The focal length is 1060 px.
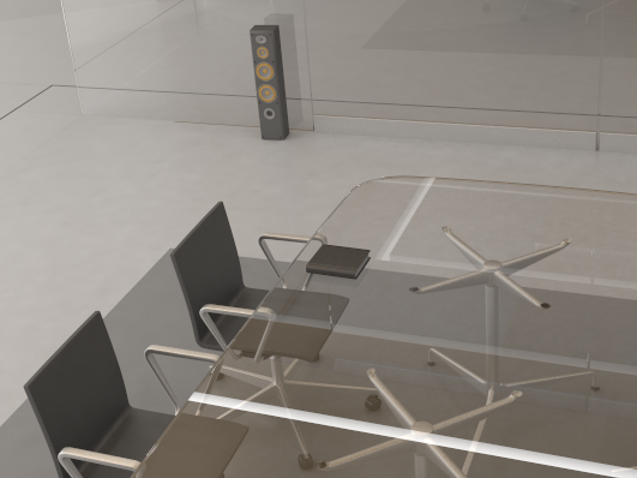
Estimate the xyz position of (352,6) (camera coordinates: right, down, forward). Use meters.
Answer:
(0.19, -1.35, 6.17)

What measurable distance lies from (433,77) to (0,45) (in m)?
2.61

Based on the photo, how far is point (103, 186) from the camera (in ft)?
20.3

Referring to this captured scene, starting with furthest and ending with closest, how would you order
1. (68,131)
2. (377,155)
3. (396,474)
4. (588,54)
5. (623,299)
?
(68,131) → (377,155) → (588,54) → (623,299) → (396,474)

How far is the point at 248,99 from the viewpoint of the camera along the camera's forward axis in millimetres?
6732

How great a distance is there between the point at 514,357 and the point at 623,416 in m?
0.38

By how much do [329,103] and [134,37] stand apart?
1366mm

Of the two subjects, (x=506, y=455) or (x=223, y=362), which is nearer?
(x=506, y=455)

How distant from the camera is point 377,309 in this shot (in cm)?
347

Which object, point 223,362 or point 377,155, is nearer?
point 223,362

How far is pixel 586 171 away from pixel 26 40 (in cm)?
348

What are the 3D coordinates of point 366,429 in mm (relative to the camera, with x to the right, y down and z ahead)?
(130, 520, 2938)

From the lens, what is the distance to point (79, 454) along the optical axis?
3.05 metres

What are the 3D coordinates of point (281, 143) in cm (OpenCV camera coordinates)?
(-23, -59, 655)

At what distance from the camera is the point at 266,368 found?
322cm

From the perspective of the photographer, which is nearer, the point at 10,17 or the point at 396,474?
the point at 396,474

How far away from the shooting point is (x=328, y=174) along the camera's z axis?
6.10m

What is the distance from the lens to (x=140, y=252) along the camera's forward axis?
5.45 meters

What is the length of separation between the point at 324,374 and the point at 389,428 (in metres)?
0.32

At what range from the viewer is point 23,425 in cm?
424

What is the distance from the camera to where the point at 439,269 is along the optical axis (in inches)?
144

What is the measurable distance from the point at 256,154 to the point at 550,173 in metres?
1.74

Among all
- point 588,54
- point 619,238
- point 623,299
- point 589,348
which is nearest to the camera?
point 589,348
